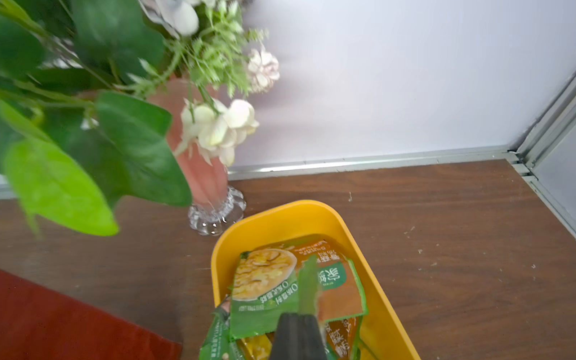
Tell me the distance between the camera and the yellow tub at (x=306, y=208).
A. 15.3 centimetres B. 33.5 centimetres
B

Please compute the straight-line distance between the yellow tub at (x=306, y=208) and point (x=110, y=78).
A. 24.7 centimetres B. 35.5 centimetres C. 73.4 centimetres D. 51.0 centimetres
A

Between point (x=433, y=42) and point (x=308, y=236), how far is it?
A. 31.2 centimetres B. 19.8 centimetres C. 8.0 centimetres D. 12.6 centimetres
A

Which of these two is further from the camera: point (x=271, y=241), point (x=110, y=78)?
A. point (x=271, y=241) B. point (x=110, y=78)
A

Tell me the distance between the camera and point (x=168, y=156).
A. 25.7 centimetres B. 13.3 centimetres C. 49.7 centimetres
B

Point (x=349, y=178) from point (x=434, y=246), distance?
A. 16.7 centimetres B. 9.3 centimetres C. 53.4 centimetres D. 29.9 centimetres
A

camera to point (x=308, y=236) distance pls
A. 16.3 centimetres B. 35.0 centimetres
B

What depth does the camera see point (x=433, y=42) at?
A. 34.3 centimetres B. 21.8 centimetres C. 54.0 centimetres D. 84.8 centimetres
A

